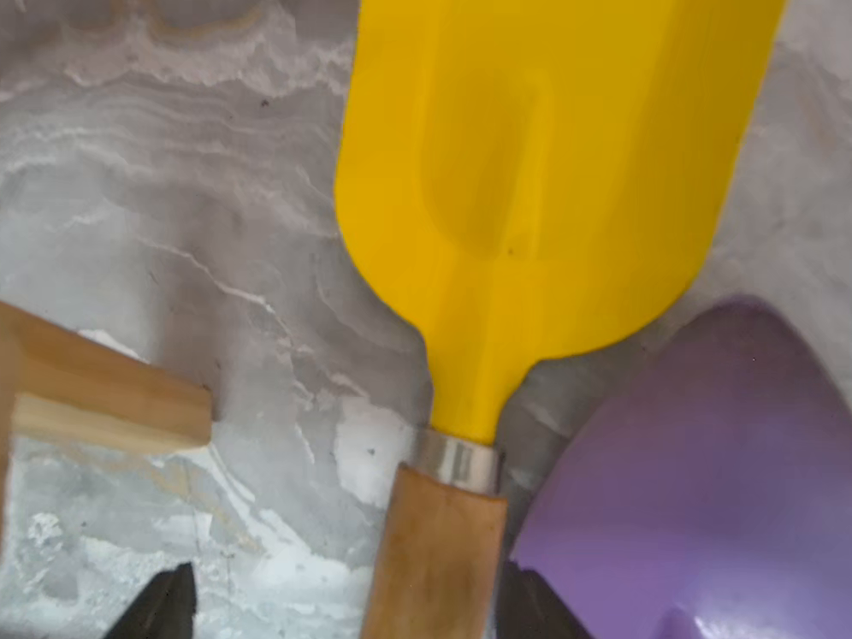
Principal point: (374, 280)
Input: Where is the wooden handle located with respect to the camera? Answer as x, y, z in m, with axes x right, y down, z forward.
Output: 0.012, 0.058, 0.102
